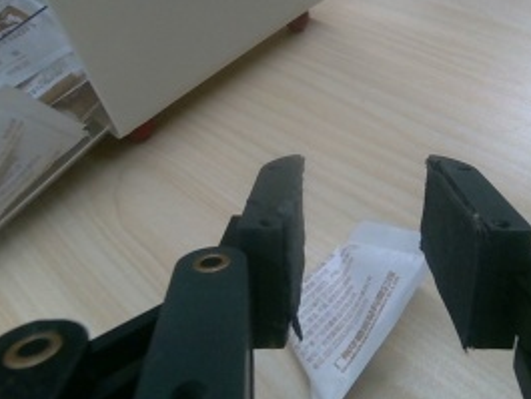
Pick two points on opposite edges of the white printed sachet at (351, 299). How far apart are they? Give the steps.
True size ≈ 5.7 cm
Edge pixels: (305, 370), (398, 230)
Apparent size = √((398 − 305)² + (370 − 230)²) = 168 px
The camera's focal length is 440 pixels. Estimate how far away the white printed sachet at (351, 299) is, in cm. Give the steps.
Depth = focal length × true size / apparent size = 440 × 5.7 / 168 = 14.9 cm
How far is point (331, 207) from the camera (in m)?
0.191
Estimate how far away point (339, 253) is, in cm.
16.4
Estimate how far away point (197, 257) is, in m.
0.069
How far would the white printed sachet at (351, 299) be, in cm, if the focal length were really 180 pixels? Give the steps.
Depth = focal length × true size / apparent size = 180 × 5.7 / 168 = 6.1 cm
